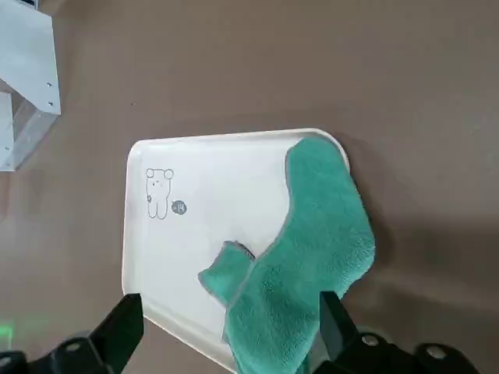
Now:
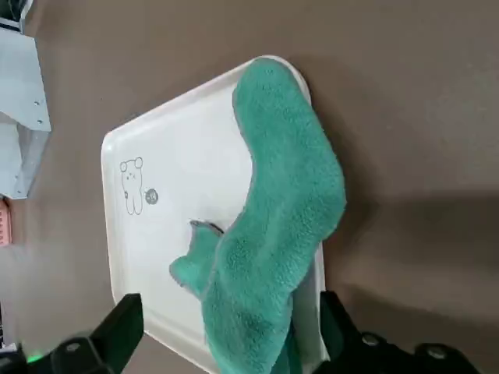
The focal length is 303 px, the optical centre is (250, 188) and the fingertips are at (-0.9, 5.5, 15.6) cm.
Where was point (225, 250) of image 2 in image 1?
[259, 273]
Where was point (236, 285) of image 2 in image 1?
[270, 304]
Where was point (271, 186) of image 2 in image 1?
[310, 232]
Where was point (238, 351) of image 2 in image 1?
[270, 355]
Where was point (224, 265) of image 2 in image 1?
[258, 285]
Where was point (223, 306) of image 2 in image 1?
[253, 317]
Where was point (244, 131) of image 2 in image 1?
[290, 184]
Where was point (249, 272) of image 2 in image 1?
[283, 295]
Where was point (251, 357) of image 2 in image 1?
[285, 361]
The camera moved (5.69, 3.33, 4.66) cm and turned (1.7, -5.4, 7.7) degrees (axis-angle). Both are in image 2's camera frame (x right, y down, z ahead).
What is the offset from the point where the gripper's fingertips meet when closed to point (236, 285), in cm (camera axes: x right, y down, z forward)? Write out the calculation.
In image 1: (270, 304)
Lens distortion: small
Corrected for the turn = (270, 304) rotated by (-1.7, 5.4, -7.7) degrees = (316, 310)
Disparity in x = 316 - 236 = 80 px
Pixels from centre = 316 - 250 = 66 px
Depth = (focal length * move right - pixels from centre * move ahead) / disparity = (303 * 5.69 - 66 * 4.66) / 80 = (1724.07 - 307.56) / 80 = 1416.51 / 80 = 17.7 cm
Right of the camera = (x - centre x) * depth / focal length = (236 - 250) * 17.7 / 303 = -0.8 cm
Down from the camera = (y - centre y) * depth / focal length = (285 - 188) * 17.7 / 303 = 5.7 cm
Offset = (right, down, depth) - fingertips = (-0.8, 5.7, 17.7) - (-0.9, 5.5, 15.6) = (0.1, 0.2, 2.1) cm
Between the fingers? no
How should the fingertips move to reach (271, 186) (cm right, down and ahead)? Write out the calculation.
In image 1: (310, 232)
Lens distortion: small
Corrected for the turn = (310, 232) rotated by (-1.7, 5.4, -7.7) degrees = (347, 232)
Disparity in x = 347 - 271 = 76 px
Pixels from centre = 347 - 250 = 97 px
Depth = (focal length * move right - pixels from centre * move ahead) / disparity = (303 * 5.69 - 97 * 4.66) / 76 = (1724.07 - 452.02) / 76 = 1272.05 / 76 = 16.7 cm
Right of the camera = (x - centre x) * depth / focal length = (271 - 250) * 16.7 / 303 = 1.2 cm
Down from the camera = (y - centre y) * depth / focal length = (186 - 188) * 16.7 / 303 = -0.1 cm
Offset = (right, down, depth) - fingertips = (1.2, -0.1, 16.7) - (-0.9, 5.5, 15.6) = (2.1, -5.6, 1.1) cm
Between the fingers? no
